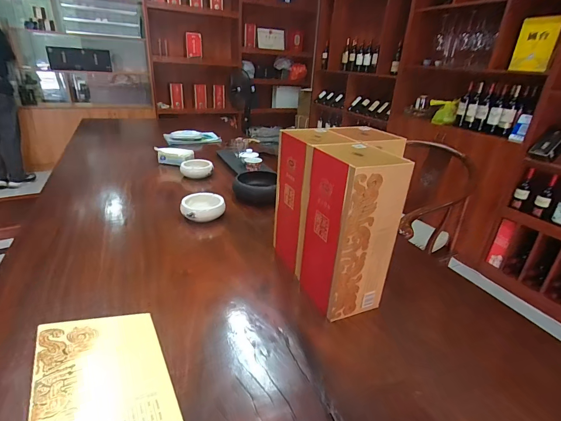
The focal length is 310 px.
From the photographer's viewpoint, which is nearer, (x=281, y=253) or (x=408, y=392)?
(x=408, y=392)

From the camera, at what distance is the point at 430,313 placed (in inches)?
24.57

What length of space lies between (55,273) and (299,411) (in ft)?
1.930

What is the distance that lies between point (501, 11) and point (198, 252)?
2.210m

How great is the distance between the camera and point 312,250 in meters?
0.620

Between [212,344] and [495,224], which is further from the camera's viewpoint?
[495,224]

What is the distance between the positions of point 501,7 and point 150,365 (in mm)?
2459

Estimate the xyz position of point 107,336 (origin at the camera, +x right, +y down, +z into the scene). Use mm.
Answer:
(-195, 141, 352)

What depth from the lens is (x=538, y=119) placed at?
5.975 feet

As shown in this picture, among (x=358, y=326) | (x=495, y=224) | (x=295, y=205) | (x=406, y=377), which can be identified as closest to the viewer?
(x=406, y=377)

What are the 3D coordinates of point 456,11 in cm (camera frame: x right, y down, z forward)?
(121.7, -137.8, 216.8)

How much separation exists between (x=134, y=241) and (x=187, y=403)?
497 millimetres

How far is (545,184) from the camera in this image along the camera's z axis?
75.32 inches

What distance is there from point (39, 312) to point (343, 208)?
57.1cm

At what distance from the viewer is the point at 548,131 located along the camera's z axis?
1.716 metres

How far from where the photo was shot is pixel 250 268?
716 millimetres

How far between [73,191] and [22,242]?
308 mm

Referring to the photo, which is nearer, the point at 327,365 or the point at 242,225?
the point at 327,365

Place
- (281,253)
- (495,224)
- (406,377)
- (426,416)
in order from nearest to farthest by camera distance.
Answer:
1. (426,416)
2. (406,377)
3. (281,253)
4. (495,224)

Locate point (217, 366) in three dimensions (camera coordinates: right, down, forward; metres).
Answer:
(-0.098, 0.245, 0.492)

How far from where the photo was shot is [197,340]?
53.2cm

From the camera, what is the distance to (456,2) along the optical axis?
2139 mm

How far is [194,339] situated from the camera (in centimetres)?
53.3
